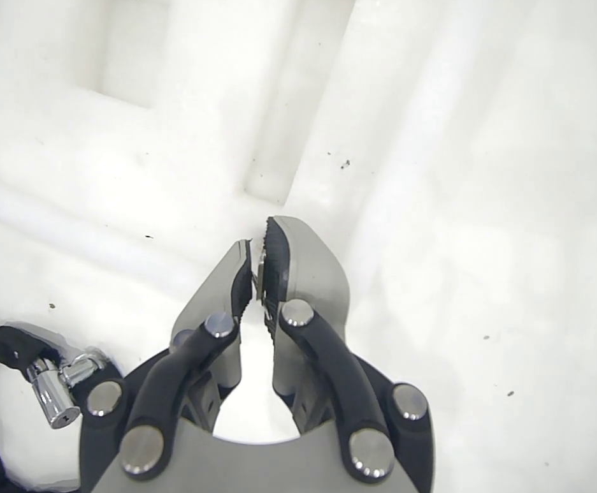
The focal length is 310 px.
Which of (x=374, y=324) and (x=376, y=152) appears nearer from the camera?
(x=376, y=152)

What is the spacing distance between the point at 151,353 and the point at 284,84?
7.47 inches

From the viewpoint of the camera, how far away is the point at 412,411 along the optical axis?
7.3 cm

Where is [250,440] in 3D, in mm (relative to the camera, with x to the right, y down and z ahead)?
(-35, 140, 215)

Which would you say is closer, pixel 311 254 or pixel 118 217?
pixel 311 254

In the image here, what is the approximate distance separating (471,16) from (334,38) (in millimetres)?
52

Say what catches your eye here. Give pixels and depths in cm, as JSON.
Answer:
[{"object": "short chrome cylinder", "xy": [57, 391], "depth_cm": 18.1}]

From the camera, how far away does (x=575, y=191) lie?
0.16m

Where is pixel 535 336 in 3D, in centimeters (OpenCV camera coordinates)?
(13.3, 5.1, 17.7)

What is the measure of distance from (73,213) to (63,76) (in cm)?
6.8

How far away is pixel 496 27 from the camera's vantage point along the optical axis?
13.9 cm

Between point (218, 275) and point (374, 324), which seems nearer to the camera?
point (218, 275)

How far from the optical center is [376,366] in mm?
192

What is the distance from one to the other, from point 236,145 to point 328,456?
4.73 inches

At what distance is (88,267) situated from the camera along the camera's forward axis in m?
0.19

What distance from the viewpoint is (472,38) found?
0.382 feet

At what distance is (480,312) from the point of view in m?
0.18

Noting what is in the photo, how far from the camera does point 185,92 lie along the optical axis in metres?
0.13
